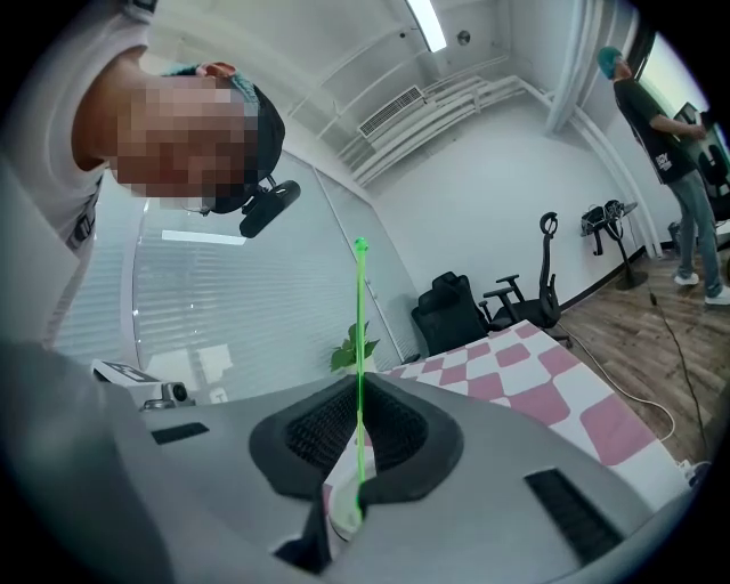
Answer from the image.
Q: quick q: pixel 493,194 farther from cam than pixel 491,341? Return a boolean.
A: true
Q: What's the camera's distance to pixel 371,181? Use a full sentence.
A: The estimated depth of pixel 371,181 from the camera is 8.4 ft.
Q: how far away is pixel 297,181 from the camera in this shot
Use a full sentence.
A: The depth of pixel 297,181 is 3.4 ft.
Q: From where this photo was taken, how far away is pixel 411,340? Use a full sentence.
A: Pixel 411,340 lies at roughly 4.1 ft from the camera.
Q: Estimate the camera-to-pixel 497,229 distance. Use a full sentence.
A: The depth of pixel 497,229 is 5.6 ft.
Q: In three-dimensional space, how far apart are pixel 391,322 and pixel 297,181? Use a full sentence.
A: In the real scene, pixel 391,322 and pixel 297,181 are separated by 3.8 ft, point to point.
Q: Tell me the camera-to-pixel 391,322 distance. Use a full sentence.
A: The range from the camera to pixel 391,322 is 3.8 ft.
